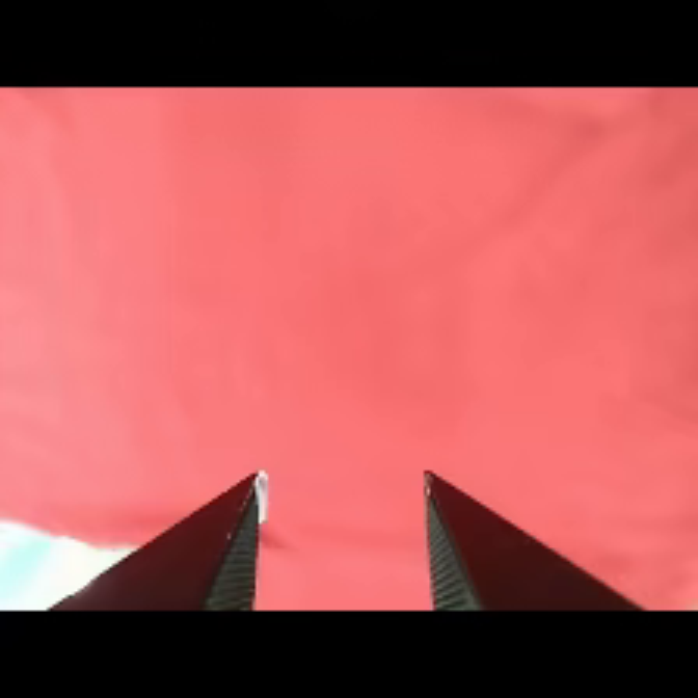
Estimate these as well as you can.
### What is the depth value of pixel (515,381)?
Approximately 293 millimeters.

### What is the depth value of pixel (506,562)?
Approximately 118 millimeters.

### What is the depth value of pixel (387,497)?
Approximately 339 millimeters.

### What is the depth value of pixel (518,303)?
Approximately 282 millimeters.

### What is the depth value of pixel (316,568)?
Approximately 373 millimeters.

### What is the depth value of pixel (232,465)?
Approximately 376 millimeters.

